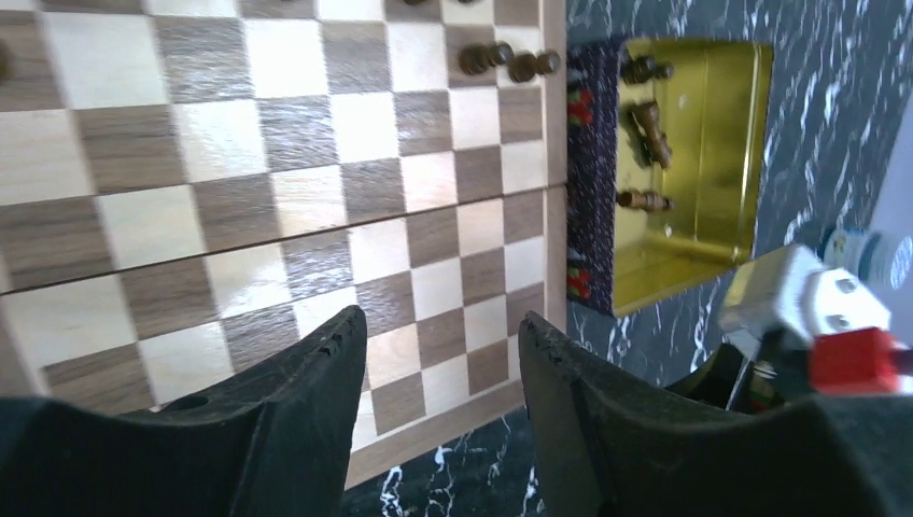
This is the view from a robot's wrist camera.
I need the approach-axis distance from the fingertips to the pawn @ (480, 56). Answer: about 5.3 inches
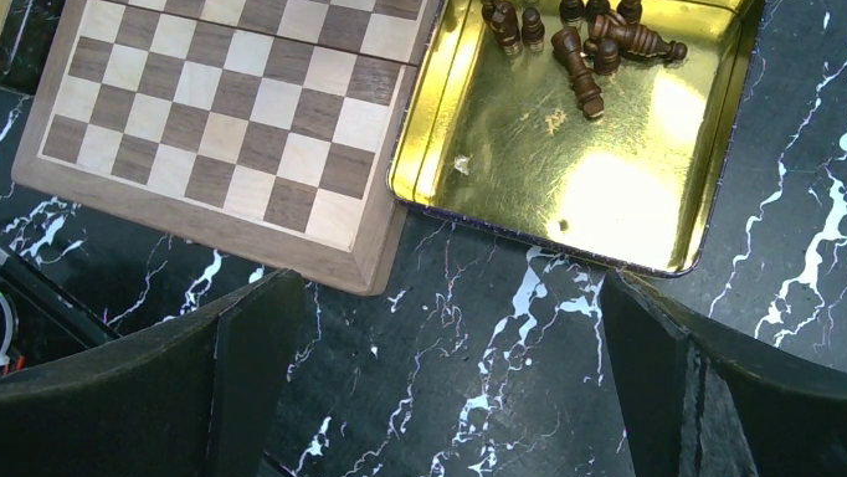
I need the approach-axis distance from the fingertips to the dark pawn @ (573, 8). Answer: about 8.8 inches
